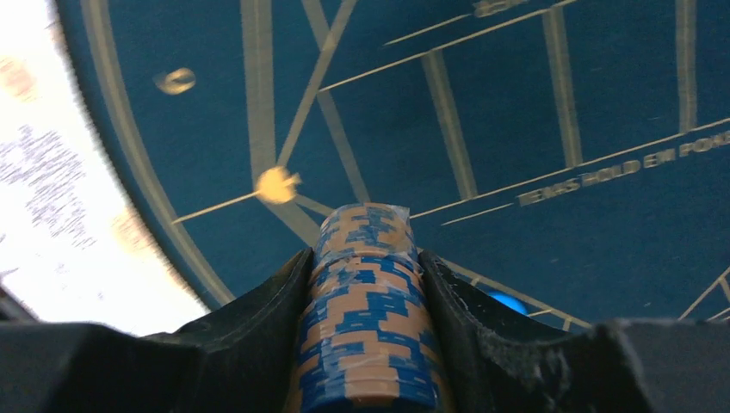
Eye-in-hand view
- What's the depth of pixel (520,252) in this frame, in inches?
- roughly 9.4 inches
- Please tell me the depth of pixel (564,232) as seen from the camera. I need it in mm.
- roughly 234 millimetres
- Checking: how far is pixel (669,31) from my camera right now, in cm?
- roughly 18.9 centimetres
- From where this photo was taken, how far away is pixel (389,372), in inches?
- roughly 3.1 inches
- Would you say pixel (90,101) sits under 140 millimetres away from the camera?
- no
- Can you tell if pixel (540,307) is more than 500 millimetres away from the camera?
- no
